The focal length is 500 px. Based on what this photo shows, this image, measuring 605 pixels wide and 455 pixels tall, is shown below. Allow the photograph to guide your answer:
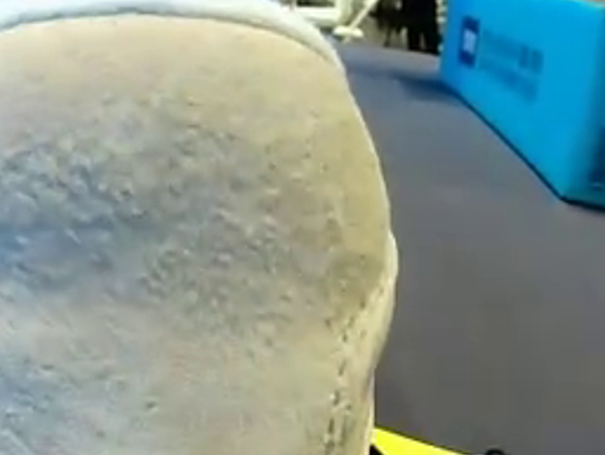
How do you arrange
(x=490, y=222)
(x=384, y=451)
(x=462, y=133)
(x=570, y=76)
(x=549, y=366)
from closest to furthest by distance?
(x=384, y=451), (x=549, y=366), (x=490, y=222), (x=570, y=76), (x=462, y=133)

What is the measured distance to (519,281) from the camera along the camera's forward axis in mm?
234

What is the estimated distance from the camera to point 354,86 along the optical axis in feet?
1.791

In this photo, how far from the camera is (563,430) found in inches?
6.08

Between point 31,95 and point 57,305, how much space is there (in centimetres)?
2.4

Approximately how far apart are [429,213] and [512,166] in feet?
0.465

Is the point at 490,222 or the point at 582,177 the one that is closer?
the point at 490,222

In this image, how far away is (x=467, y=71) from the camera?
0.532m

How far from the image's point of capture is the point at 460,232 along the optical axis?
0.885 feet

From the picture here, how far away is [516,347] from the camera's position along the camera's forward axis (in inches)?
7.51

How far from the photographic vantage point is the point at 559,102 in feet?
1.112

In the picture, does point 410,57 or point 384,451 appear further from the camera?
point 410,57

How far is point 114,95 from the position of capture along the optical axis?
0.050 metres

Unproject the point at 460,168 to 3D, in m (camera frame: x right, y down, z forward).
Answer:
(0.119, -0.043, 0.356)

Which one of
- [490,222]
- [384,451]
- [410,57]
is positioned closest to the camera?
[384,451]

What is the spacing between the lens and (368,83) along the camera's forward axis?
0.564m

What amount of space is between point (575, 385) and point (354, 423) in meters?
0.158

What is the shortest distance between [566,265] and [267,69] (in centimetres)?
25.7

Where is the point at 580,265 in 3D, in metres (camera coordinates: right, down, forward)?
(0.166, 0.019, 0.259)

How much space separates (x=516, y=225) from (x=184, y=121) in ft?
0.915

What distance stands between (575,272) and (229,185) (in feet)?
0.852

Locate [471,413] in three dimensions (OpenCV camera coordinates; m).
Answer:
(0.062, 0.062, 0.158)

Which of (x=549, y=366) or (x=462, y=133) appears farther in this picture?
(x=462, y=133)
